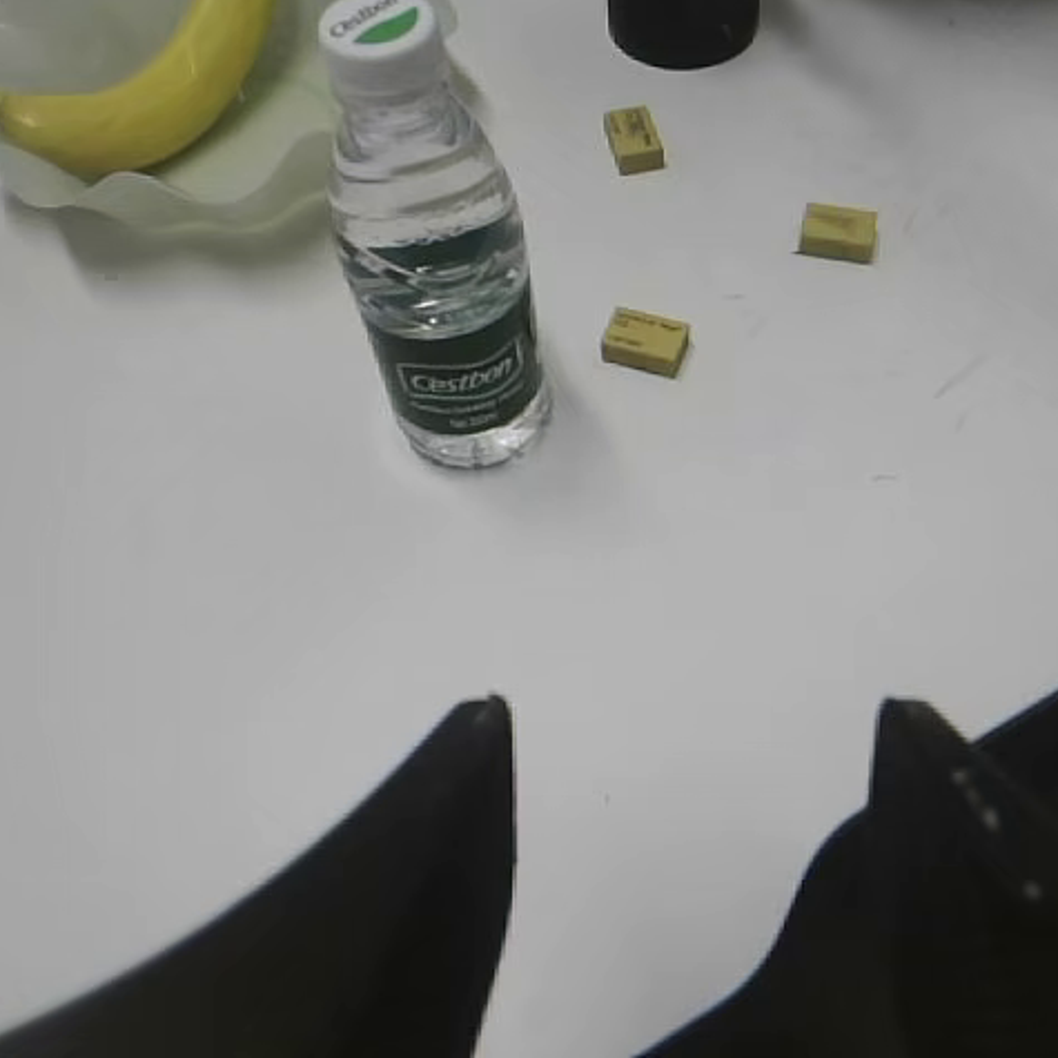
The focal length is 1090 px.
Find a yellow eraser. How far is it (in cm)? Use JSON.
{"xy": [651, 344], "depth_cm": 43.5}
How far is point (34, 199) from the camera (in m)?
0.434
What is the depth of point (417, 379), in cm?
36.9
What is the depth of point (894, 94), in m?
0.536
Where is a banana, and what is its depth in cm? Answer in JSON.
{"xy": [141, 121], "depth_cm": 48.6}
